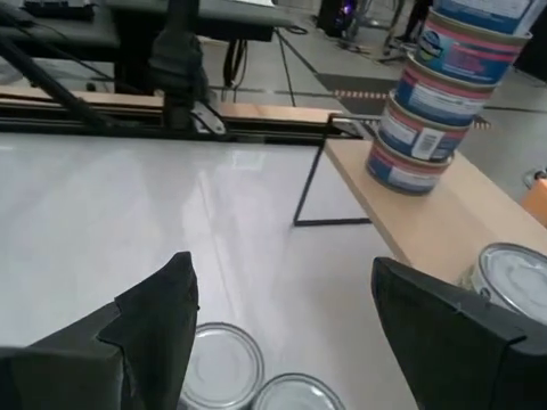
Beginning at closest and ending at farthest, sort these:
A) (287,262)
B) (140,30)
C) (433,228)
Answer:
(433,228)
(287,262)
(140,30)

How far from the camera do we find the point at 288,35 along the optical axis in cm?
465.4

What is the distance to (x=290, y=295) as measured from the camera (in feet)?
1.485

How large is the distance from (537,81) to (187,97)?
20.498ft

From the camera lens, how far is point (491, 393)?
0.203ft

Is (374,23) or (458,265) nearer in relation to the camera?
(458,265)

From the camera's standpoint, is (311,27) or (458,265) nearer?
(458,265)

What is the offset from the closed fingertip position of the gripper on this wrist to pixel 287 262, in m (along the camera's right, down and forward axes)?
(0.013, 0.059, 0.386)

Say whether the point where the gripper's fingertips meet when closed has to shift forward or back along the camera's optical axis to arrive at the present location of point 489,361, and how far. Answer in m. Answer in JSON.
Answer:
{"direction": "back", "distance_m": 0.048}

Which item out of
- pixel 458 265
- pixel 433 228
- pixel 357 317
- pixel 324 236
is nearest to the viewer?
pixel 458 265

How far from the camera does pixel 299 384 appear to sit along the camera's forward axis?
1.096ft

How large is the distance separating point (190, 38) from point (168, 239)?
337 mm

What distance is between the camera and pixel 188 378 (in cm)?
31.7

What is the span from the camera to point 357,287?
0.488 metres

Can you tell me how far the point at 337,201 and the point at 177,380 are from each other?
564 millimetres

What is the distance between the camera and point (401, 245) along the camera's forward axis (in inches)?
13.21

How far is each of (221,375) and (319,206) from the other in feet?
1.119

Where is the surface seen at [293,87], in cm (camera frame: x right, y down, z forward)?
(17.6, -105.7, 329.7)

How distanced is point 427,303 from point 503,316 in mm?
14

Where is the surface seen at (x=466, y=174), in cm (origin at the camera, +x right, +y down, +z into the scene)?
(24.1, -3.8, 46.7)

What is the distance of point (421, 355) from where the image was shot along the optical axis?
82mm

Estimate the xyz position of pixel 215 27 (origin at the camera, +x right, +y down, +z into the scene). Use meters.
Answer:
(-0.148, -0.454, 0.930)

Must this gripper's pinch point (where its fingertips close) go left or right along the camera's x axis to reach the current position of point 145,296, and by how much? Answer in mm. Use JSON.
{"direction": "left", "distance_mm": 32}

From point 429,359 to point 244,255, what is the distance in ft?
1.365

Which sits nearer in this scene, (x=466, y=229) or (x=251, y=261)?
(x=466, y=229)

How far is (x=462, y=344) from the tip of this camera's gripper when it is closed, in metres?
0.051

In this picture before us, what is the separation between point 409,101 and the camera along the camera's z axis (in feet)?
1.153
